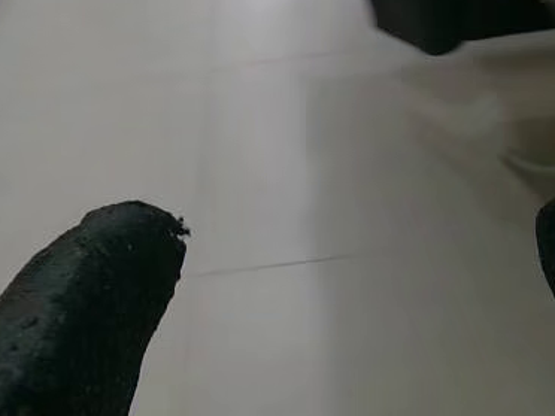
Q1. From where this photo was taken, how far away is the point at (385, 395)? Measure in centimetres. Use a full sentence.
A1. The estimated depth of the point at (385, 395) from the camera is 85.4 cm.

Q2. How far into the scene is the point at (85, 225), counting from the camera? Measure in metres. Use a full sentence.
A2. The point at (85, 225) has a depth from the camera of 0.088 m.

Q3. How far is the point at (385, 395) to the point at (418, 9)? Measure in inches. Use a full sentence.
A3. Taking depth into account, the point at (385, 395) and the point at (418, 9) are 22.0 in apart.

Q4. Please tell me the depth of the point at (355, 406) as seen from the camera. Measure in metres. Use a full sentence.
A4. The point at (355, 406) sits 0.854 m from the camera.

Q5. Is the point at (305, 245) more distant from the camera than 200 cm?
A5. No.

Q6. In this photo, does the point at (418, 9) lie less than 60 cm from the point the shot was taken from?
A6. No.

